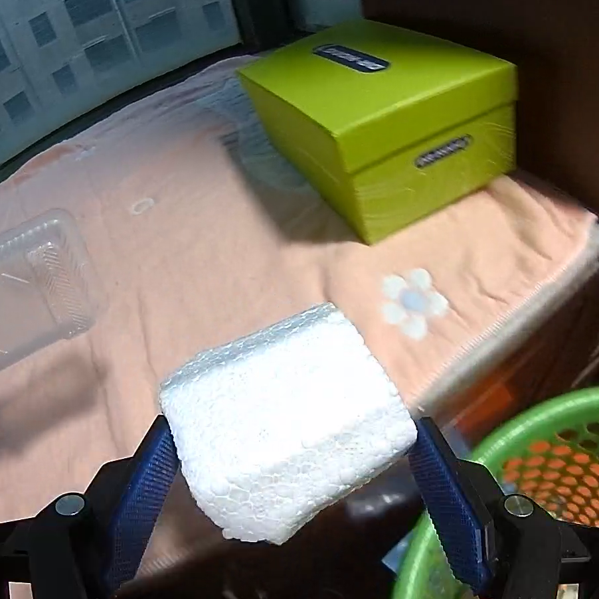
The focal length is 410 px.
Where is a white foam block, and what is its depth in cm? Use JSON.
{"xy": [285, 414], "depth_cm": 10.6}
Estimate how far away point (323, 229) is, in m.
0.28
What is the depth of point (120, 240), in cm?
34.0
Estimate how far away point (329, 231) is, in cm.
27.8
